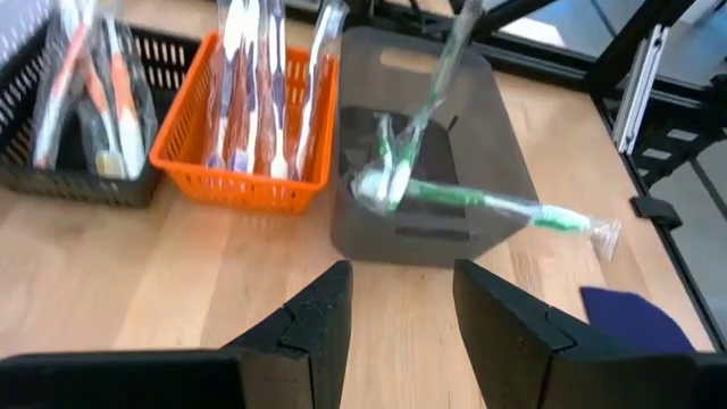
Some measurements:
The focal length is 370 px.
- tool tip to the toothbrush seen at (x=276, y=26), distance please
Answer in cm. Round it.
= 28
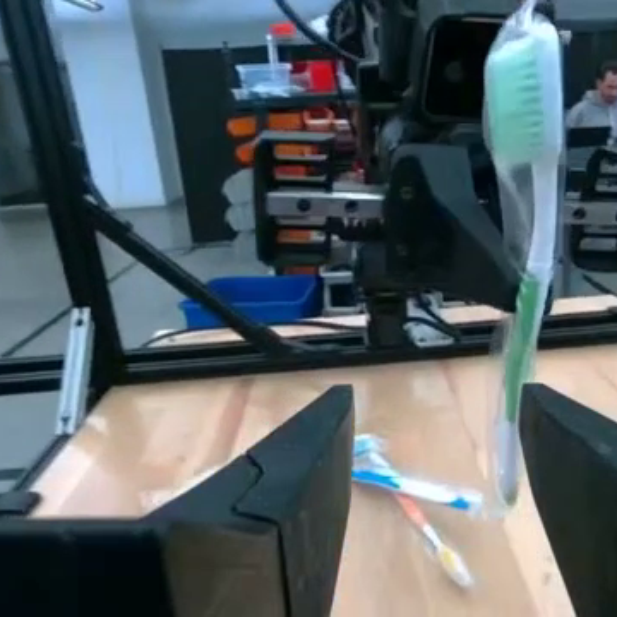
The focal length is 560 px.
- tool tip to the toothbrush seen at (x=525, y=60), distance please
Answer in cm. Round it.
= 8
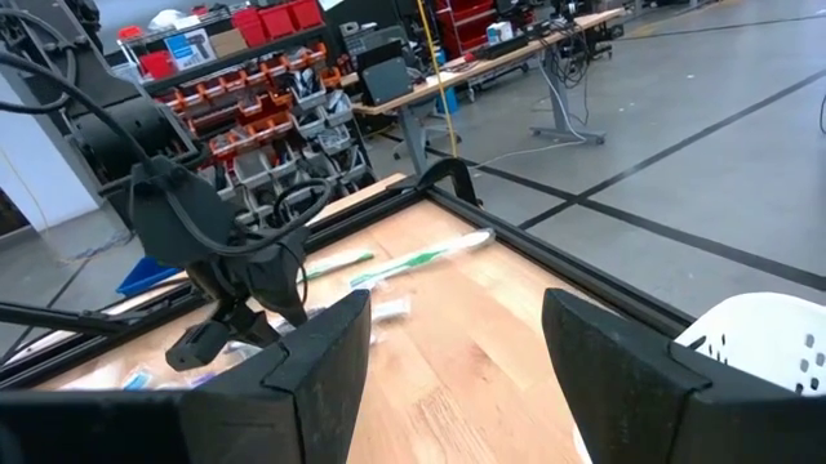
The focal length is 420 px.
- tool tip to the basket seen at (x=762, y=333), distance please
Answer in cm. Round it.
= 22
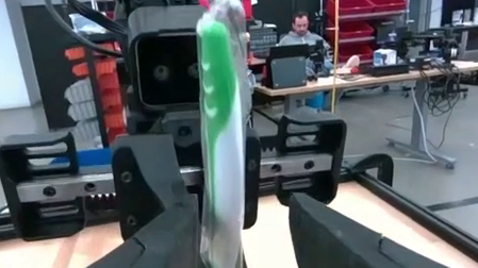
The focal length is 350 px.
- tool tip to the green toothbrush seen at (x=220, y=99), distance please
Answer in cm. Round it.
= 3
